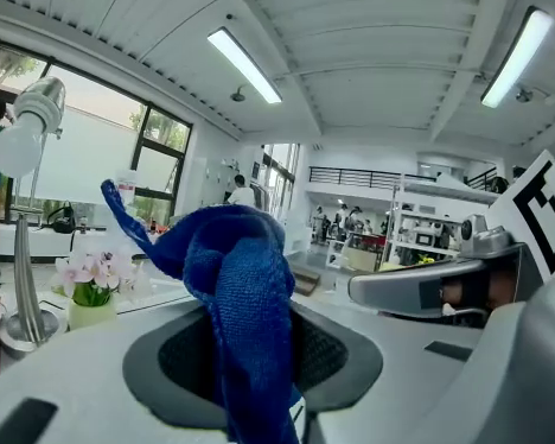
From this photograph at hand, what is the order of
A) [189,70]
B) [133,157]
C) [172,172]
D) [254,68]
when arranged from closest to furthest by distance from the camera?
[254,68] < [189,70] < [133,157] < [172,172]

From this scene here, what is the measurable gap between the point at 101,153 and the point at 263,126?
10.109 ft

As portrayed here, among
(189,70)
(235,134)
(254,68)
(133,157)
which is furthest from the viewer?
(235,134)

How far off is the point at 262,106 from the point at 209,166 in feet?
4.68

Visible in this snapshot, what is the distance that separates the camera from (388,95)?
1957 millimetres

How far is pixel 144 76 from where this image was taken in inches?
65.09

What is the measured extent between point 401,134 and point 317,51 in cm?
207.9

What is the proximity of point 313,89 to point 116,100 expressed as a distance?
295.3cm

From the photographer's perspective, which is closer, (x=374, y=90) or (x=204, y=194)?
(x=374, y=90)

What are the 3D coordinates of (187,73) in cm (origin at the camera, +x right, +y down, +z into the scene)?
(-123.7, -217.1, 189.4)

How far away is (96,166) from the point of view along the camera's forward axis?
1704mm

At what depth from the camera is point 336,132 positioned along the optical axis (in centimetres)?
307.0

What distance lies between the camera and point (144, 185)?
2468 millimetres

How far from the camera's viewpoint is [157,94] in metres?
2.01

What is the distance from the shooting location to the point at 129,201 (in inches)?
71.35

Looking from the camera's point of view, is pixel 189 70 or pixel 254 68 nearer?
pixel 254 68

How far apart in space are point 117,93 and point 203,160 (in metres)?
1.79

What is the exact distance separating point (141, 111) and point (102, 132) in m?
0.75

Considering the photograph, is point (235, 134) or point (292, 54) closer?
point (292, 54)

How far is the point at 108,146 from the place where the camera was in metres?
1.79

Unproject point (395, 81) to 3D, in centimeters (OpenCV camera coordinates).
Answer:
(151.0, -166.4, 166.1)

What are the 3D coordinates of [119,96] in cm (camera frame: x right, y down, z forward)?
(-233.9, -189.7, 169.5)

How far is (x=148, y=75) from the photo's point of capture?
1.71 m
